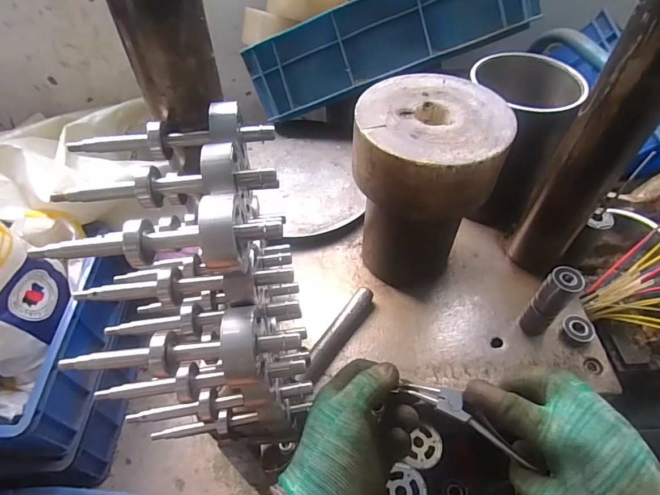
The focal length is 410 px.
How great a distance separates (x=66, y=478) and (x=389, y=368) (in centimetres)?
70.2

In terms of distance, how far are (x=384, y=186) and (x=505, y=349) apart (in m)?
0.251

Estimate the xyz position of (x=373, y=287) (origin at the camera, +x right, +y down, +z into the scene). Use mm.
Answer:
(55, 51, 524)

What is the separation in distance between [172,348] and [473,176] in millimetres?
277

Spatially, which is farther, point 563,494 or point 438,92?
point 438,92

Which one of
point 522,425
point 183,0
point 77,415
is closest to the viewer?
point 183,0

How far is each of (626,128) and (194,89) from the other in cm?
38.4

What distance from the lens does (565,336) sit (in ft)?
1.579

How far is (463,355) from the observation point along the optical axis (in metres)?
0.469

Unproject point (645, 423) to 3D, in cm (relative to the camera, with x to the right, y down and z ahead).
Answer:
(46.6, 26.0, 61.2)

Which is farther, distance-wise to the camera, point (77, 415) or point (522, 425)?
point (77, 415)

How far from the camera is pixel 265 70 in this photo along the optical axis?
640 millimetres

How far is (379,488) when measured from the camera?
1.124 feet

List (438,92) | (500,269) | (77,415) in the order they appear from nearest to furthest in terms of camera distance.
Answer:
(438,92), (500,269), (77,415)

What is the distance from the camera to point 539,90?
52.6 centimetres

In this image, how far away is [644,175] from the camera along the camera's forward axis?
2.215 ft

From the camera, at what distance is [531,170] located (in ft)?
1.747

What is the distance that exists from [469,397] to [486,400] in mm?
15

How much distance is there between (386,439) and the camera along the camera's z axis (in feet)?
1.194

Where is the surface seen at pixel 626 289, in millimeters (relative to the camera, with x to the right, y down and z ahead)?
(396, 55, 553)

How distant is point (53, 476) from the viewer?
2.305 feet

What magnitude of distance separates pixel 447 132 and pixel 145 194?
0.848ft

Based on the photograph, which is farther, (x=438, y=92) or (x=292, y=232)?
(x=292, y=232)
